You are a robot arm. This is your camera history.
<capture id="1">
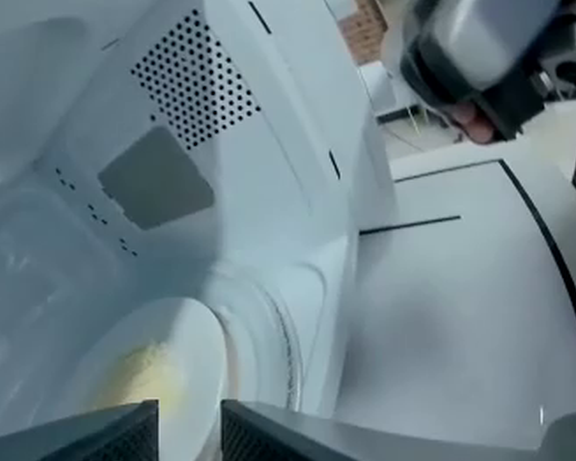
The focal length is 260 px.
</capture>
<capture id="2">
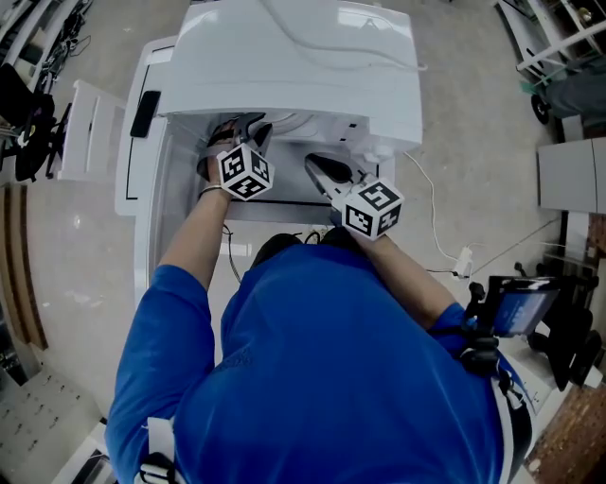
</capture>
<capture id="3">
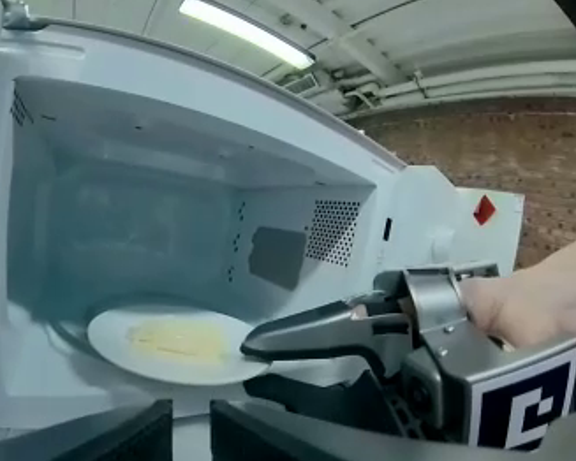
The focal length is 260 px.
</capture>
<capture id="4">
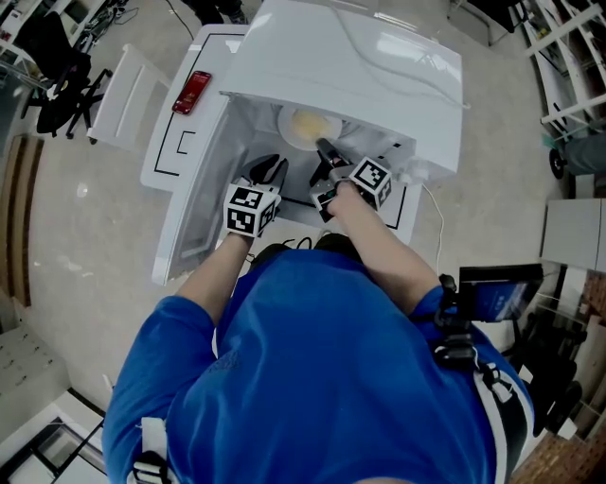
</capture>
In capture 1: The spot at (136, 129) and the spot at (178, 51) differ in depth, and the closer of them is the spot at (178, 51).
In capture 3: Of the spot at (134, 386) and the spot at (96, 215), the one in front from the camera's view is the spot at (134, 386).
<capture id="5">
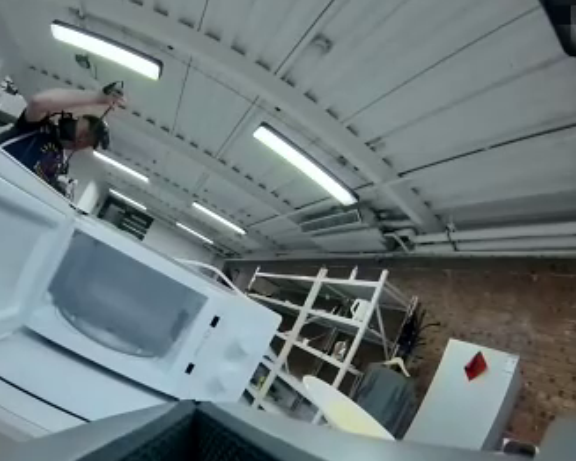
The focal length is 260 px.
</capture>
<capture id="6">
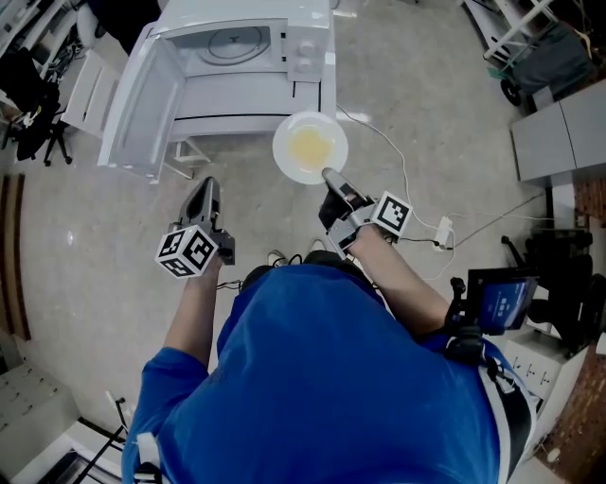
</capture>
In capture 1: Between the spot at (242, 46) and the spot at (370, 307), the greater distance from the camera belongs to the spot at (370, 307).
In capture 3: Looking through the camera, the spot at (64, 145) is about 20 cm away.
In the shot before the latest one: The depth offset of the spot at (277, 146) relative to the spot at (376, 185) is -48 cm.
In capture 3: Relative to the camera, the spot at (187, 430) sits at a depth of 16 cm.
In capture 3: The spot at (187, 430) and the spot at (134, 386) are 6 cm apart.
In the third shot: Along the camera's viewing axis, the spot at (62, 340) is 14 cm out.
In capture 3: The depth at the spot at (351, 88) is 290 cm.
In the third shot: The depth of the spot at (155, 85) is 12 cm.
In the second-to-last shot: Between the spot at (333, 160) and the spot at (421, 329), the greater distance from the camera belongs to the spot at (333, 160).
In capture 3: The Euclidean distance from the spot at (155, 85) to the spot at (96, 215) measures 27 cm.
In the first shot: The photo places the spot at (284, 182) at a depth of 17 cm.
